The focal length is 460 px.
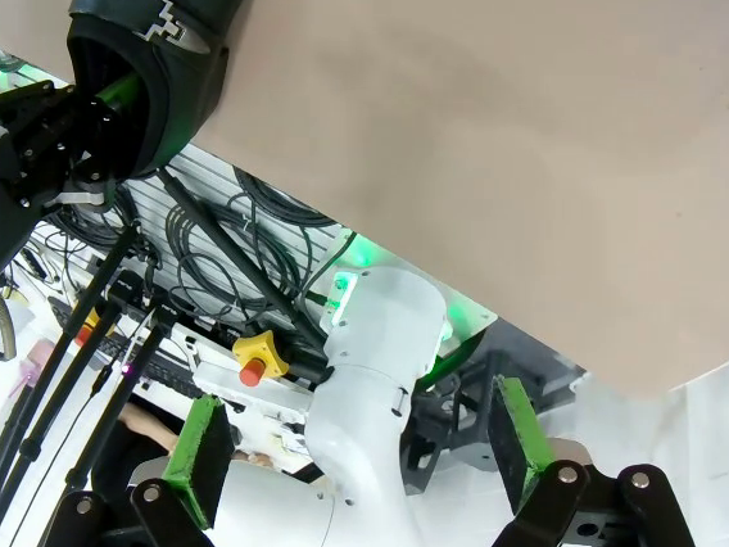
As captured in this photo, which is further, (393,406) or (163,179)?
(163,179)

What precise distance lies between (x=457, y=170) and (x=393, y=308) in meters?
0.29

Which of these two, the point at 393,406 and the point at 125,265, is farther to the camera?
the point at 125,265

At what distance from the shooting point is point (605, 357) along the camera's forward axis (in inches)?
15.56

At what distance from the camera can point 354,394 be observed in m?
0.50

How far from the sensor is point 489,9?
0.22 meters

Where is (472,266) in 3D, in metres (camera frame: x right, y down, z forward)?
(0.087, -0.006, 0.367)

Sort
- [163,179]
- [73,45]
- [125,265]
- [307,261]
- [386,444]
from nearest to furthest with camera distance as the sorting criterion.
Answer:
[73,45], [386,444], [163,179], [307,261], [125,265]

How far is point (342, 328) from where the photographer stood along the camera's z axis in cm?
57.2

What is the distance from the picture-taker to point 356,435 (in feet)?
1.52

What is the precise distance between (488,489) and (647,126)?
83.00 inches

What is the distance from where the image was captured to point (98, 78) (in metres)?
0.23

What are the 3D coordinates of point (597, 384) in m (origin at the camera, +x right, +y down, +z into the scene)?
(0.955, 0.442, 1.702)

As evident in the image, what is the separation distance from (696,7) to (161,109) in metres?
0.30

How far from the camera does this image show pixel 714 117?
0.21 m

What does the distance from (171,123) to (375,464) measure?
1.225 ft

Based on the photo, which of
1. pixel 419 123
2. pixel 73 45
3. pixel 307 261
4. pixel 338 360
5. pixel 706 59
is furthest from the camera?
pixel 307 261

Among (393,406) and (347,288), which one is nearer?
(393,406)

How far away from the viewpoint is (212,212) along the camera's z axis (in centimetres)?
63.5

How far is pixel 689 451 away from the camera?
3.570 ft

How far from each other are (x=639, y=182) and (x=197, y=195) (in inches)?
21.81

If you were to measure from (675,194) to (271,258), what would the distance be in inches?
21.26

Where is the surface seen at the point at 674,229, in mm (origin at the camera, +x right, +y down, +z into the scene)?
(216, -33, 274)
